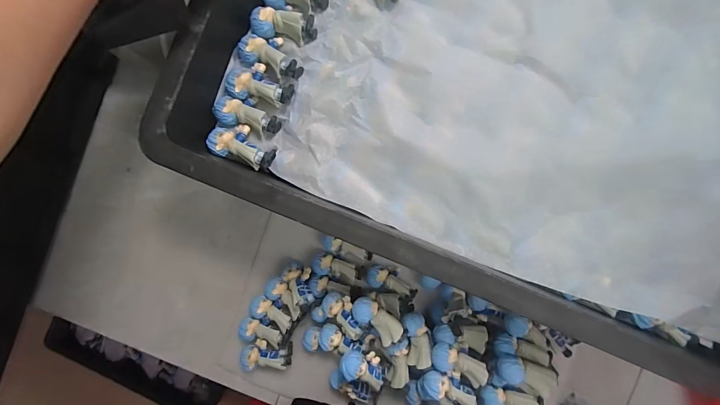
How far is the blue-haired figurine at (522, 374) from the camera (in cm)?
37.0
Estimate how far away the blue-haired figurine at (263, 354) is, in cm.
43.3
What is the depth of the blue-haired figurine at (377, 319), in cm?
37.8
